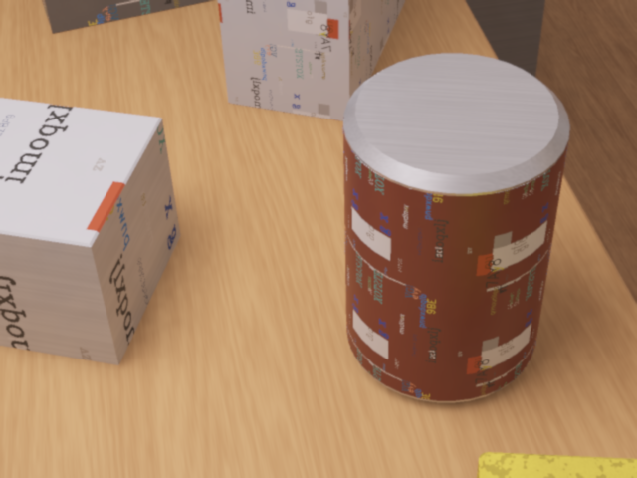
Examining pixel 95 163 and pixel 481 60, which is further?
pixel 95 163

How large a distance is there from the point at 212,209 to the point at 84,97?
0.371ft

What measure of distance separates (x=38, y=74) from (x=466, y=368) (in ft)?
0.985

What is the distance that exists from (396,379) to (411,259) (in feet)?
0.209

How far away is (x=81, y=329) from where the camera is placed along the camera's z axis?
1.366ft

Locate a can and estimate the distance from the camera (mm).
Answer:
(449, 222), 343 mm

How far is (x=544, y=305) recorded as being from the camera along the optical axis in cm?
44.5

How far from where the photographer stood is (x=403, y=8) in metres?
0.610

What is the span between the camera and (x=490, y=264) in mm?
358

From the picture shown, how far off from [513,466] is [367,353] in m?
0.075

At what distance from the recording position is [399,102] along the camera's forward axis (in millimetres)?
363

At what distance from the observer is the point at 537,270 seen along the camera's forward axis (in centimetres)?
37.7

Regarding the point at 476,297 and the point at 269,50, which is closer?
the point at 476,297

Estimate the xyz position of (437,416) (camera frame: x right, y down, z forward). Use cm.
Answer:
(4.4, 6.6, 40.5)

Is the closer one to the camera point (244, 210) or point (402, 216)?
point (402, 216)

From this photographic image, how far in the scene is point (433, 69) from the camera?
1.234 ft

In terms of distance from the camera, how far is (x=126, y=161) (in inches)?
16.35

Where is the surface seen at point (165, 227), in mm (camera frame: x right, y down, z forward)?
(-64, -5, 458)
